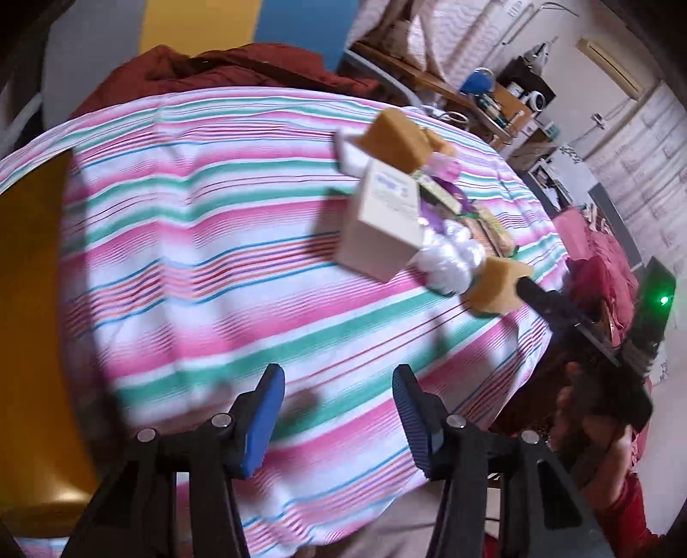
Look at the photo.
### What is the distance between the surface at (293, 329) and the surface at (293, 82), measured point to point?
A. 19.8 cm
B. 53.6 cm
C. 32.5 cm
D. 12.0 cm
B

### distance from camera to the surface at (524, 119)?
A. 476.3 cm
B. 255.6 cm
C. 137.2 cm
C

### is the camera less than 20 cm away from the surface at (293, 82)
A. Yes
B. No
B

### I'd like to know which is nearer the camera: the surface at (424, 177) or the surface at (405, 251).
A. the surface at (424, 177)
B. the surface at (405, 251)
B

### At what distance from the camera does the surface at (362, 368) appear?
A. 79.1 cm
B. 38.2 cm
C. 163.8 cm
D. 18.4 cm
D

